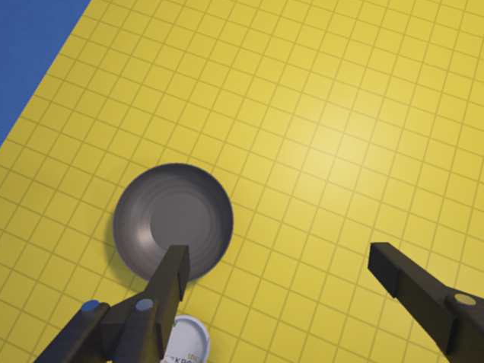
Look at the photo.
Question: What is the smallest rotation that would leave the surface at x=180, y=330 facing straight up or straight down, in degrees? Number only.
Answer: 0

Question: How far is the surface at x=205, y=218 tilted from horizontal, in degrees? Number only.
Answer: 0

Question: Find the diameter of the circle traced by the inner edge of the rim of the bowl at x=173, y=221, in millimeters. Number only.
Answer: 111

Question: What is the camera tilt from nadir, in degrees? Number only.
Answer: 12

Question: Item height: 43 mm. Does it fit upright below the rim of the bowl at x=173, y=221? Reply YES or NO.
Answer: NO.

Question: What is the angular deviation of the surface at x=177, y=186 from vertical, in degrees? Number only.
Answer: 62

